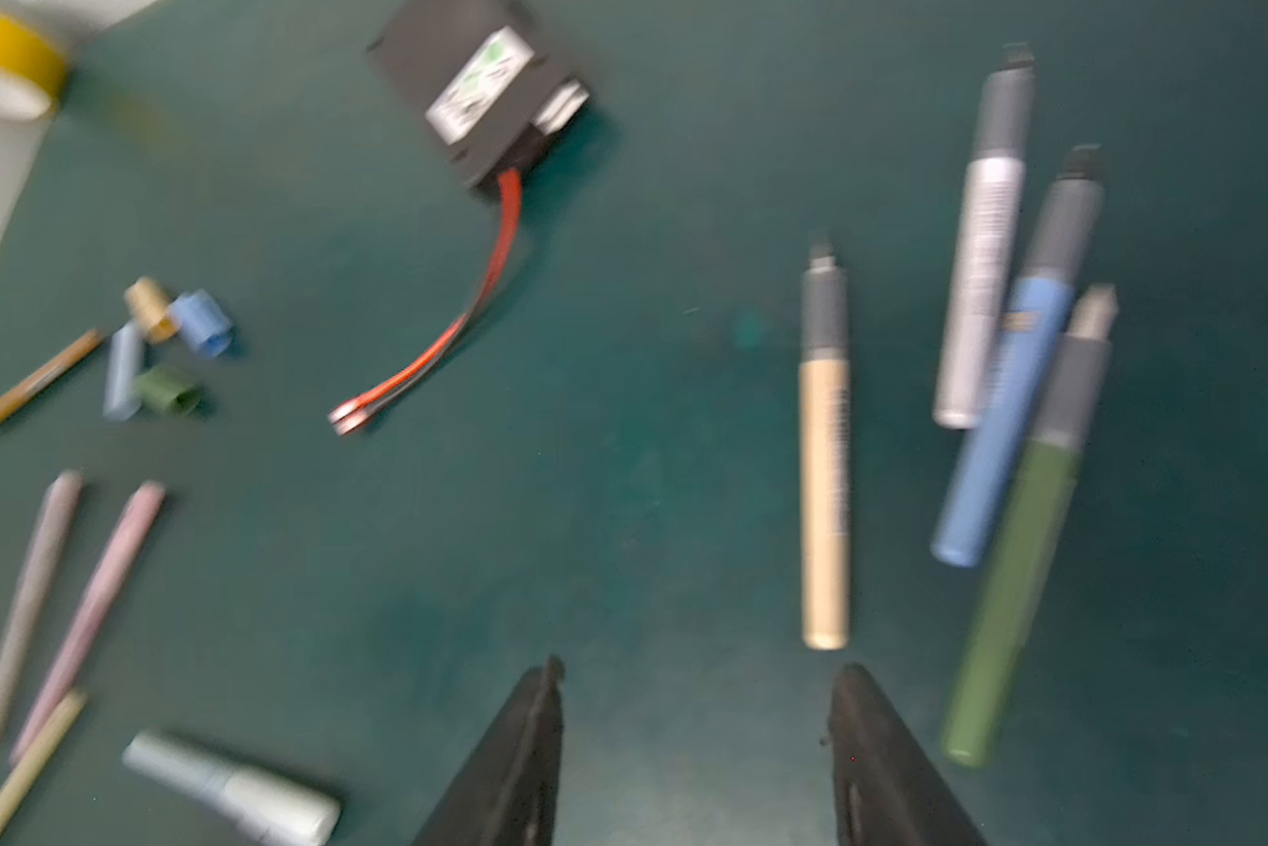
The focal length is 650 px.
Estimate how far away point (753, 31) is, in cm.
28.0
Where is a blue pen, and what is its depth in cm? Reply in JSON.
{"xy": [1044, 285], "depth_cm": 19.0}
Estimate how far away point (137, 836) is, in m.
0.294
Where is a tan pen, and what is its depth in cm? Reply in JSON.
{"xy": [825, 285], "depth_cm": 22.0}
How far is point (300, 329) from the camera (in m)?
0.357
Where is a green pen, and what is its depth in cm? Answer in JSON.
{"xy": [1051, 454], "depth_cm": 18.3}
